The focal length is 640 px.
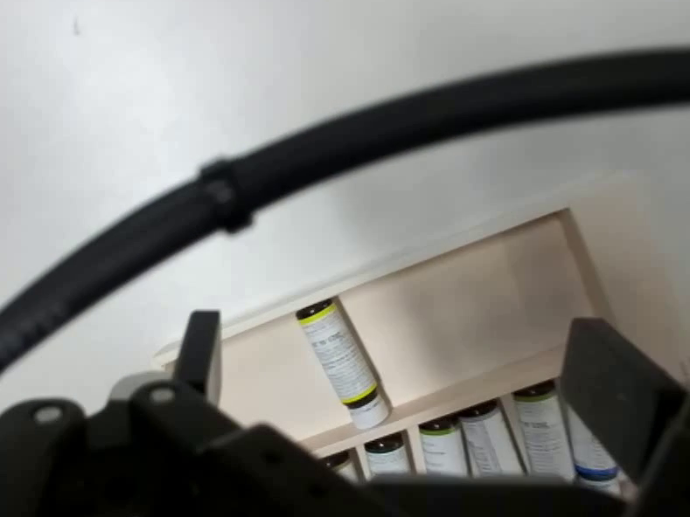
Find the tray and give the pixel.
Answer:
[491, 286]

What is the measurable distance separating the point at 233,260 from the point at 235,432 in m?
0.298

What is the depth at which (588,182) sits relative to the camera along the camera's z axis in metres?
0.387

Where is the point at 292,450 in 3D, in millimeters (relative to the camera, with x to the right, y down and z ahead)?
(-8, 28, 93)

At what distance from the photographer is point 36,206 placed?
385 mm

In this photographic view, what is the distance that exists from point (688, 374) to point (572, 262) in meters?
0.084

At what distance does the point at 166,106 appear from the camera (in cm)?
38.0

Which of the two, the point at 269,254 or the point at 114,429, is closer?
the point at 114,429

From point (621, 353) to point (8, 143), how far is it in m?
0.371

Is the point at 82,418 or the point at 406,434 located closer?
the point at 82,418

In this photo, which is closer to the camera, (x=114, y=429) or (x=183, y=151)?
(x=114, y=429)

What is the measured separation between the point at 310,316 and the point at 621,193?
0.181 meters

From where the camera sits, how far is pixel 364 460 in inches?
15.39

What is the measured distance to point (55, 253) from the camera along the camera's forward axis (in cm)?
38.8

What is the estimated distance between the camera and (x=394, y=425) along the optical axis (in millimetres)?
378

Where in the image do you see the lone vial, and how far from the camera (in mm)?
(340, 359), 371 mm

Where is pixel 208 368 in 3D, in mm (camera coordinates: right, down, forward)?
(-27, 22, 126)

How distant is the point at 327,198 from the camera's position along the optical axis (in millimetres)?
386

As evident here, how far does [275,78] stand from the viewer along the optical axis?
1.241ft
